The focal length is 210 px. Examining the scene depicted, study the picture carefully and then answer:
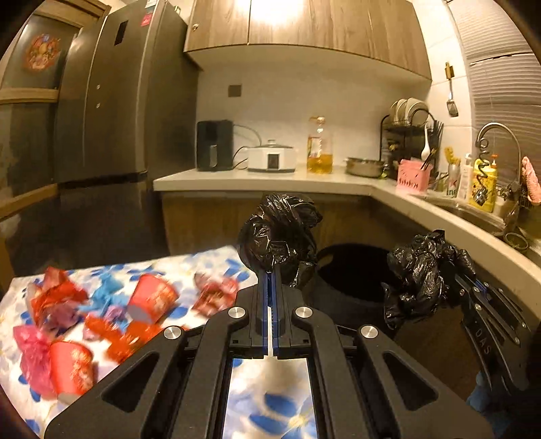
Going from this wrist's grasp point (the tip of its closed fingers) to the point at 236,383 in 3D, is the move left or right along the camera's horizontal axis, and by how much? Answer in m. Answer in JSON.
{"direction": "left", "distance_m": 0.041}

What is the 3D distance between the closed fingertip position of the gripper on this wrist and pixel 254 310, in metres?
0.046

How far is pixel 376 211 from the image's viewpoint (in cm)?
82.6

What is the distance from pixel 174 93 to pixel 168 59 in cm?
21.5

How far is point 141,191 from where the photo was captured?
76.2cm

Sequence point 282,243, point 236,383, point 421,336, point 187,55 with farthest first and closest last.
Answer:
point 187,55
point 421,336
point 236,383
point 282,243

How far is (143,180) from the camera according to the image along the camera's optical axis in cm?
76.9

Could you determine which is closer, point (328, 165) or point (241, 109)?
point (328, 165)

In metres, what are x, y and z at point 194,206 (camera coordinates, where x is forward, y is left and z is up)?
(0.898, 0.335, 0.066)

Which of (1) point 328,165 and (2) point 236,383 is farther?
(1) point 328,165

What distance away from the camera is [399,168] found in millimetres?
807

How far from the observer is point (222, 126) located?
109.8 centimetres

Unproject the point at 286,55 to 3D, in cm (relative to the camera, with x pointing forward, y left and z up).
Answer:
(96.1, -10.2, 98.9)

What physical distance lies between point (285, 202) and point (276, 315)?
0.077m

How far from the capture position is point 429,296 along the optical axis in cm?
12.3

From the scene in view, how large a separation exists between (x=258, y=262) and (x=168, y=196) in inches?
35.47

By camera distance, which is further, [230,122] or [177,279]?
[230,122]

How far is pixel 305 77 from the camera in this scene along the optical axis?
1.172 meters

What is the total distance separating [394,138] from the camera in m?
1.242

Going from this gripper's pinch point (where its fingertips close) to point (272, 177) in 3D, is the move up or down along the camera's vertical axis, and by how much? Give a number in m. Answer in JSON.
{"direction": "up", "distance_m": 0.223}

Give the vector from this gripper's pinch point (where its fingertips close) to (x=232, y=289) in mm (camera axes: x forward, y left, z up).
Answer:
(206, 62, -82)

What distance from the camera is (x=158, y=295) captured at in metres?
0.291

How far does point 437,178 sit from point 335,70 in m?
0.962

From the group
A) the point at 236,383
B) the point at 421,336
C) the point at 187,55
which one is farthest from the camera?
the point at 187,55

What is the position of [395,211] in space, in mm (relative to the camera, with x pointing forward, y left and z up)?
(672, -466, 33)

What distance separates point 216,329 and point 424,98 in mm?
1639

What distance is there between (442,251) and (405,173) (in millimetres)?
815
